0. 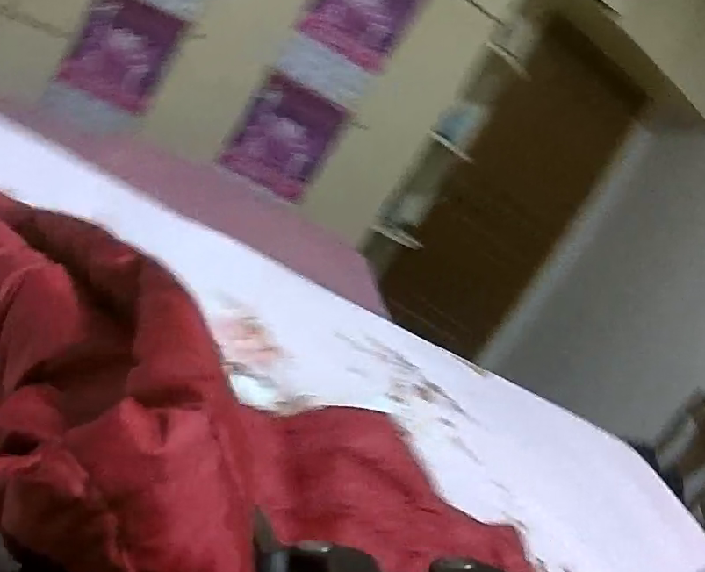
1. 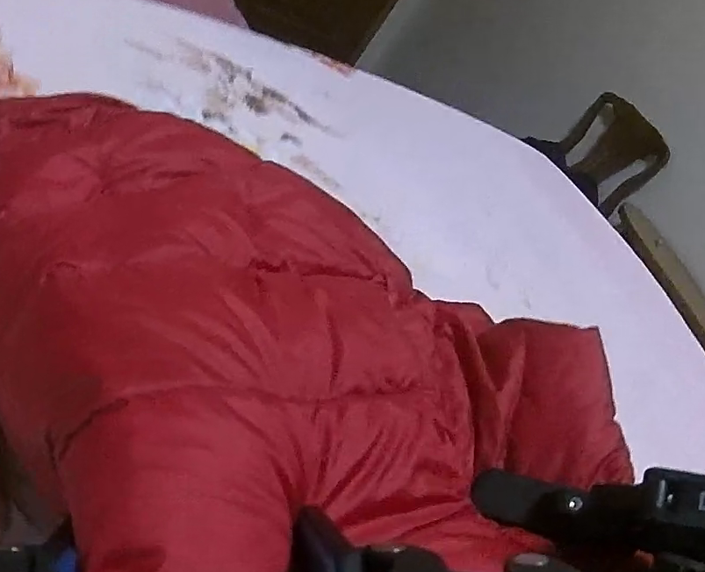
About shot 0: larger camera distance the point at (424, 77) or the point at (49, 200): point at (424, 77)
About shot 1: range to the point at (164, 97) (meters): 0.5
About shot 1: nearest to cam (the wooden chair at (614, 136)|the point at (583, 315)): point at (583, 315)
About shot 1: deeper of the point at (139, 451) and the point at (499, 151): point at (499, 151)
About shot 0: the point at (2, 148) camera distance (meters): 0.6
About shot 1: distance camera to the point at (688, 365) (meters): 0.8
